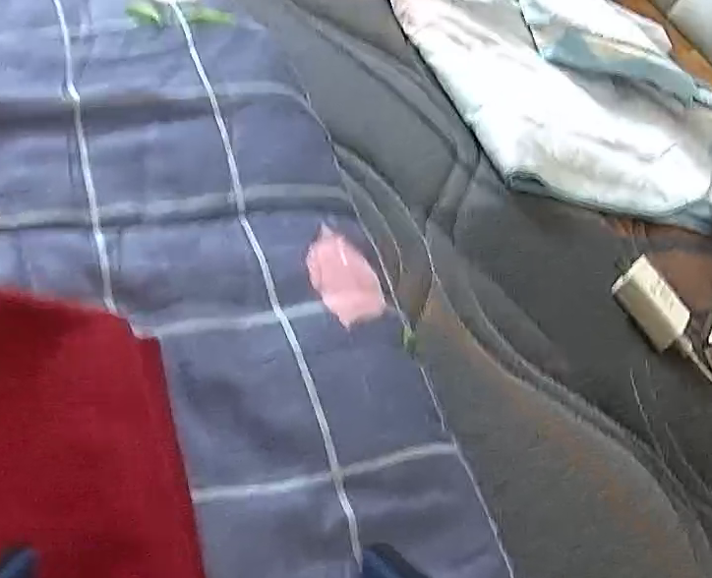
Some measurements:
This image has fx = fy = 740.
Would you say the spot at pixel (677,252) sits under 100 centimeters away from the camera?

yes

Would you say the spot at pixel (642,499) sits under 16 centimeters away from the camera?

no

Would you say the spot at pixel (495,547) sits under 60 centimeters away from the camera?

yes

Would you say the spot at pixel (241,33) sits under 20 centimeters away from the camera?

no

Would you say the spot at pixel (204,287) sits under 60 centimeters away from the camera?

yes

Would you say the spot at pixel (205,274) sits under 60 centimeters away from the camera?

yes

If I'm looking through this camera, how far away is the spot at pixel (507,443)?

37.5 centimeters

